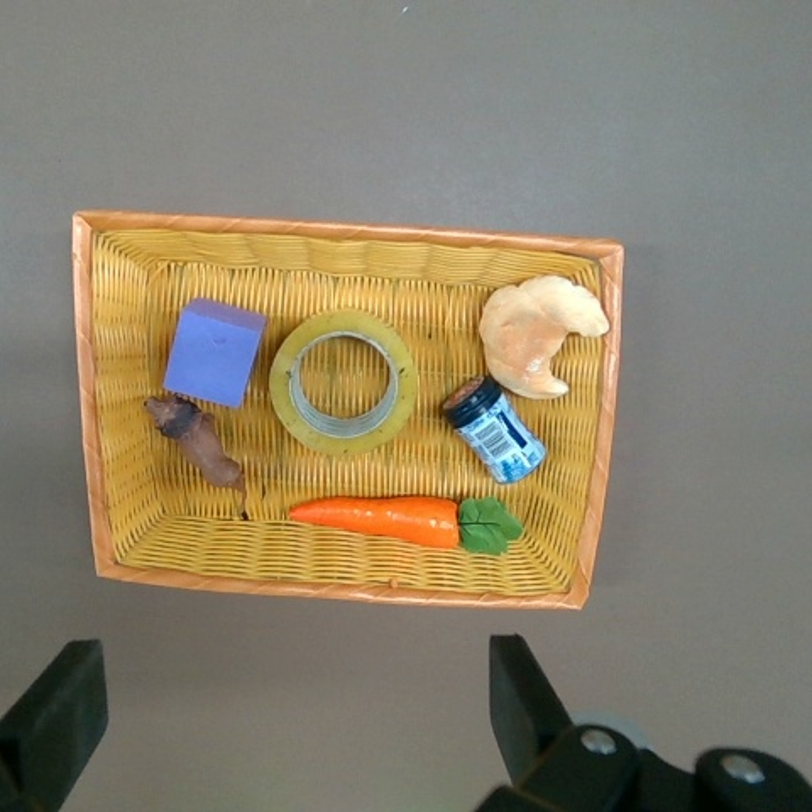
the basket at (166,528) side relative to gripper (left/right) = Left.
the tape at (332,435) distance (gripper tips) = 13.5 in.
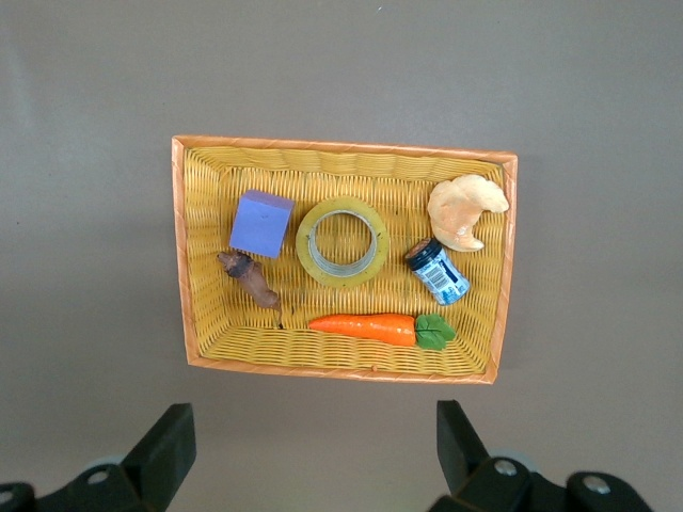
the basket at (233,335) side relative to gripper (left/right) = Left.
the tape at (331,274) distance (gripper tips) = 13.6 in.
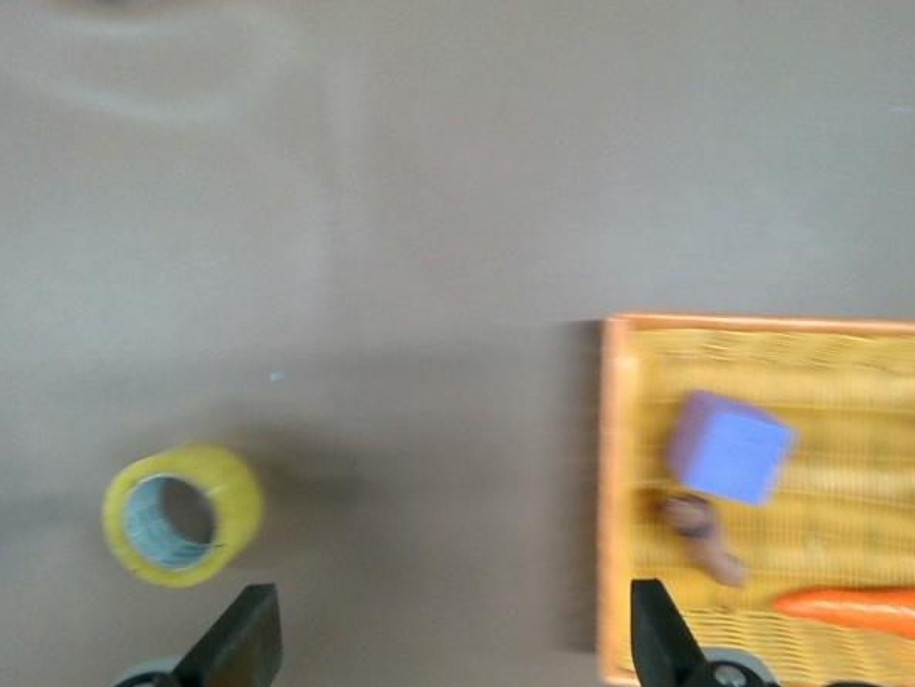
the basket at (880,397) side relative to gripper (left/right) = Right.
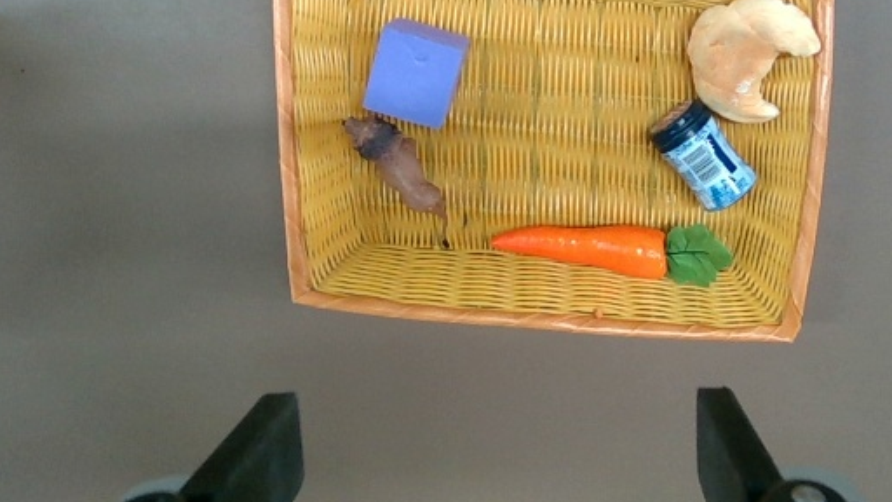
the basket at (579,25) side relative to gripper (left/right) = Right.
